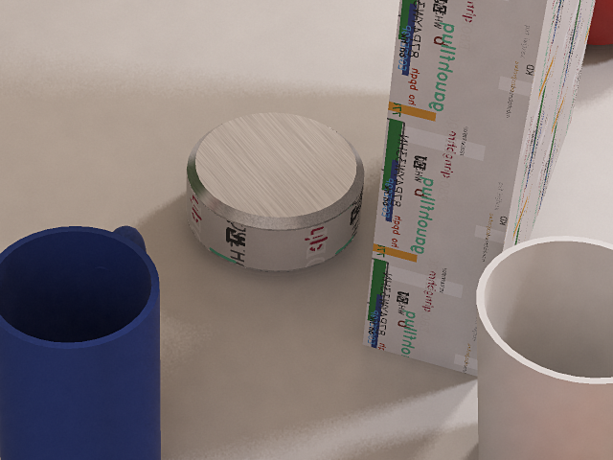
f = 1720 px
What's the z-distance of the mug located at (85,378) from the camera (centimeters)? 63.1 cm.
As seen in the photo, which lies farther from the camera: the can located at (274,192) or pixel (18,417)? The can located at (274,192).
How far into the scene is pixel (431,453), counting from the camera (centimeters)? 73.7 cm.
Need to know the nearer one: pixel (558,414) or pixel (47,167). Pixel (558,414).
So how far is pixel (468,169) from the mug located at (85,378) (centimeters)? 17.9 cm.
